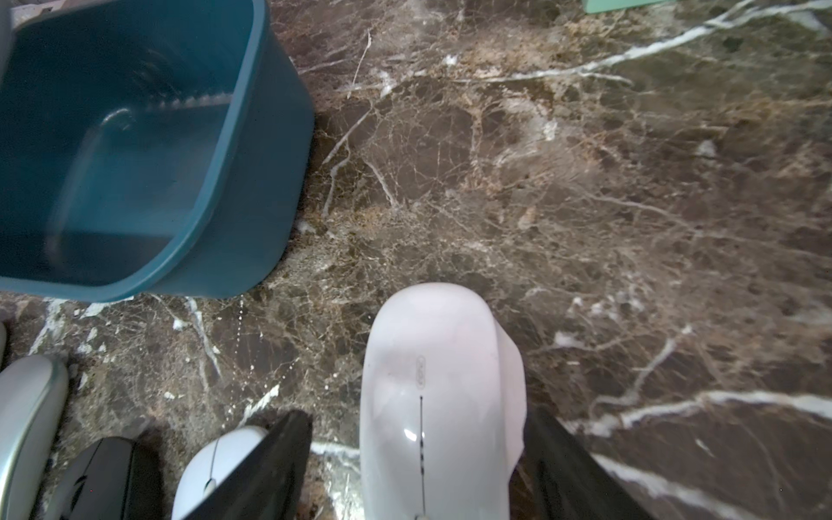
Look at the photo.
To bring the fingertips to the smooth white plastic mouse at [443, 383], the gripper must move 0.011m to the right, 0.002m up and 0.015m forward.
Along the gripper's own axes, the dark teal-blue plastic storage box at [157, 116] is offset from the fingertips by 0.214m to the left, 0.080m up and 0.201m forward.
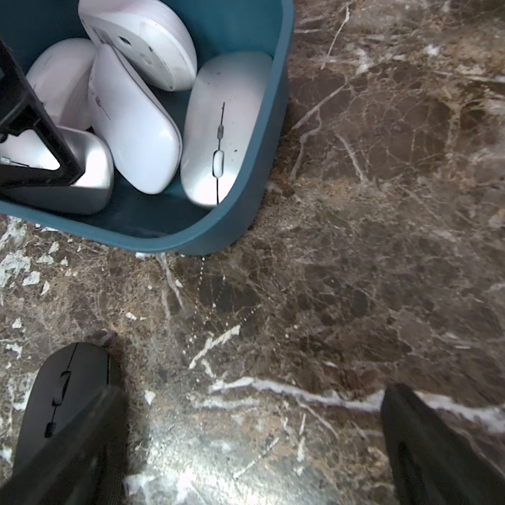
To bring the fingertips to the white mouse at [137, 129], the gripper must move 0.076m to the left, 0.046m up and 0.152m forward.
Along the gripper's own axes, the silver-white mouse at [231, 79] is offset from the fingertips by 0.013m to the left, 0.074m up and 0.164m forward.
